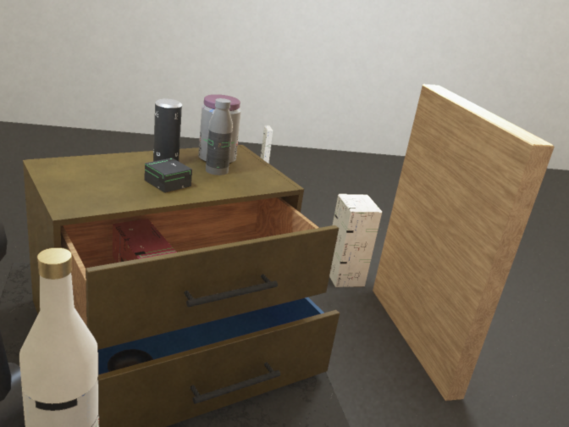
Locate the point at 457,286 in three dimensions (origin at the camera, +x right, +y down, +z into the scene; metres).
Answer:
(0.660, 0.279, 2.124)

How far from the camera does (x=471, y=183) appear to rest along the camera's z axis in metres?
2.050

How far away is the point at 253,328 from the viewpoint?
1.225 metres

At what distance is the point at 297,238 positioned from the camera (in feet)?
3.259

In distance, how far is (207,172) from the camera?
1159 millimetres

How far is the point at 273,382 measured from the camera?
1.054 meters

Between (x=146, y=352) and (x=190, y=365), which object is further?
(x=146, y=352)

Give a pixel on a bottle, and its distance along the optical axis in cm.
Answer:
[219,139], 112.1 cm

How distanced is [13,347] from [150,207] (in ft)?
1.372

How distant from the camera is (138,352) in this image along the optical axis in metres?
1.070

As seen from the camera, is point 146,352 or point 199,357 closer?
point 199,357

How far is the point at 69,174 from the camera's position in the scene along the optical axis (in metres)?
1.056

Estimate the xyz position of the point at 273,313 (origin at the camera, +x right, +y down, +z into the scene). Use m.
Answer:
(-0.026, 0.228, 1.272)

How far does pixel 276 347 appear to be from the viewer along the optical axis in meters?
1.015

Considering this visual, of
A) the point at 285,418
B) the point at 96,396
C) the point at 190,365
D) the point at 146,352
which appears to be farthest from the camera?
the point at 146,352

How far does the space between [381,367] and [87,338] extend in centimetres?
192.6

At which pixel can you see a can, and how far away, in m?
(167, 130), 1.111 m

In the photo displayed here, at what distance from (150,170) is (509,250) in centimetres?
135.6

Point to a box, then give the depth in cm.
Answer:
(168, 174), 103.0 cm

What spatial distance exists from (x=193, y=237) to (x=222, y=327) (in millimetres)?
206
